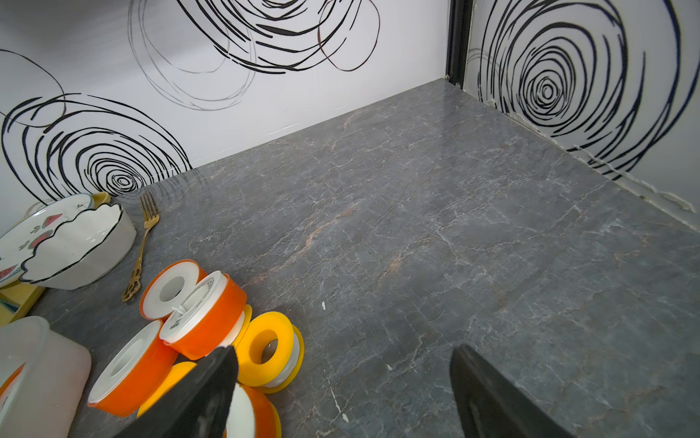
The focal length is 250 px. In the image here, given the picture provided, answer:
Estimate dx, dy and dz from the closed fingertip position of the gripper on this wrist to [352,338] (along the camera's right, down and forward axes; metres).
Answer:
(0.008, 0.053, 0.131)

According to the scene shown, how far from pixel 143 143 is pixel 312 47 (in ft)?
1.274

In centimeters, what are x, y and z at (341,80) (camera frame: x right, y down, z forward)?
(-0.2, -26.7, 51.1)

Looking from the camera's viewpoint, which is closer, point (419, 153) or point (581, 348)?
point (581, 348)

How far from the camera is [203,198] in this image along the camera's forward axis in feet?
1.440

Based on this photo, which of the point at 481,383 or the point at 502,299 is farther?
the point at 502,299

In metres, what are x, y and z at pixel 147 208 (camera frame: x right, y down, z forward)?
(-0.353, -0.017, 0.442)

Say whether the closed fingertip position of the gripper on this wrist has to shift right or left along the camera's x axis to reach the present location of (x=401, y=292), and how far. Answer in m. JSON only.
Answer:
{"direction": "right", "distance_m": 0.057}

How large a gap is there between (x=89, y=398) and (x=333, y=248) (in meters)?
0.247

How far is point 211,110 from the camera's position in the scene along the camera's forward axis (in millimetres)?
494

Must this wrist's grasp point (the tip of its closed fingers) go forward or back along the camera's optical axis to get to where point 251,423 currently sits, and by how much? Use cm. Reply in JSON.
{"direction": "forward", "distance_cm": 6.5}

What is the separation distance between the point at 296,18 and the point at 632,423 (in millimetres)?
599

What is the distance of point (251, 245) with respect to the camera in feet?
1.098

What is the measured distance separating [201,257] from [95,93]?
0.371m

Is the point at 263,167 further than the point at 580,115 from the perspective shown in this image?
Yes

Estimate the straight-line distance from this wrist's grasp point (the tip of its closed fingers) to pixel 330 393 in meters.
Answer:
0.136

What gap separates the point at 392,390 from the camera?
0.636ft

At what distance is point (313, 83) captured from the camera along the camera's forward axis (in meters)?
0.502

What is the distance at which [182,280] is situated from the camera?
29.9cm

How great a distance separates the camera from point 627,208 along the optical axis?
243 millimetres

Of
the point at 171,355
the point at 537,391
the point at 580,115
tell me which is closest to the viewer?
the point at 537,391

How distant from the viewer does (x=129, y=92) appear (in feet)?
1.478

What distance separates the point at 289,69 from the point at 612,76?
481 mm

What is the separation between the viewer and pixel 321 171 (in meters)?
0.410

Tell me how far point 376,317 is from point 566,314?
0.509 feet

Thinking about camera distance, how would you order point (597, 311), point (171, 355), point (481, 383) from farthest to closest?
point (171, 355) → point (597, 311) → point (481, 383)

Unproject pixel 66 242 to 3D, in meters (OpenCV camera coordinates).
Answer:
(-0.454, 0.038, 0.401)
